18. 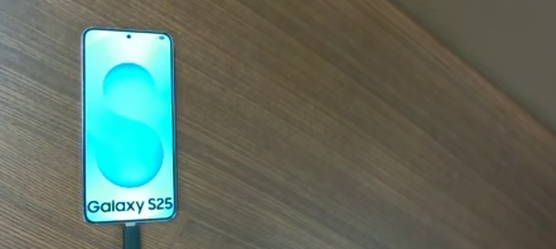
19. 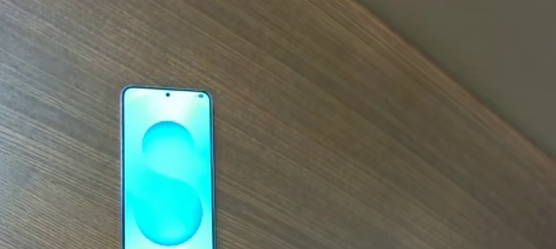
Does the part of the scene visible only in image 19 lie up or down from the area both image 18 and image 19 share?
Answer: up
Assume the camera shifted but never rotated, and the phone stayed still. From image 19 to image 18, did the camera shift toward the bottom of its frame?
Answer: yes
